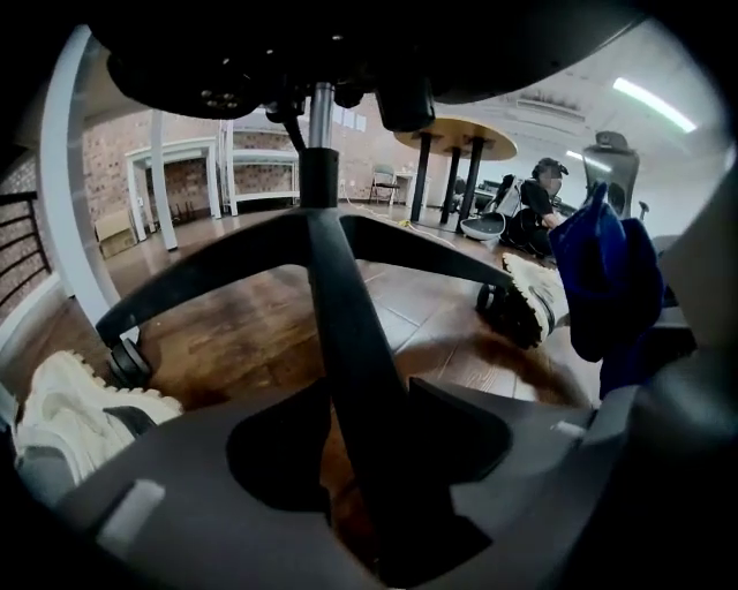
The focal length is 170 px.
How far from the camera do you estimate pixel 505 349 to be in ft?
0.803

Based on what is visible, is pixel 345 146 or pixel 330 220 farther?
pixel 345 146

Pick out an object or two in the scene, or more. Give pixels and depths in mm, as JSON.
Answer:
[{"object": "black plastic chair leg", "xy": [340, 311], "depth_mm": 102}]

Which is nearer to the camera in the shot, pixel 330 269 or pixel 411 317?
pixel 330 269

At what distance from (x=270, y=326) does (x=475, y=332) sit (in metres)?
0.350

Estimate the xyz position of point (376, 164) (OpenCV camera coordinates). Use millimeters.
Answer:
(166, -2581, 2982)

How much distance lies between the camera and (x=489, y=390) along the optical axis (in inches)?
7.27

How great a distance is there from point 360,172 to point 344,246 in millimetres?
3514

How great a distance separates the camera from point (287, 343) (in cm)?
22.9

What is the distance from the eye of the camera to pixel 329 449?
0.415ft

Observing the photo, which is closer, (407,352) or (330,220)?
(330,220)

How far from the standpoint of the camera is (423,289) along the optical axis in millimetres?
393

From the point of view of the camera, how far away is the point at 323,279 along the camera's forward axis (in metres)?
0.110

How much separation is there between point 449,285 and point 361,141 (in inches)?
136.82

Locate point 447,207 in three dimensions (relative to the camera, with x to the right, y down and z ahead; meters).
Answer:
(0.789, -0.851, 1.530)

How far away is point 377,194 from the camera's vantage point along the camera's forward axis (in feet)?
10.644

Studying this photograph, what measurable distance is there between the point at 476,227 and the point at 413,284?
1138 mm

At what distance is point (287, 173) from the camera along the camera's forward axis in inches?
79.52
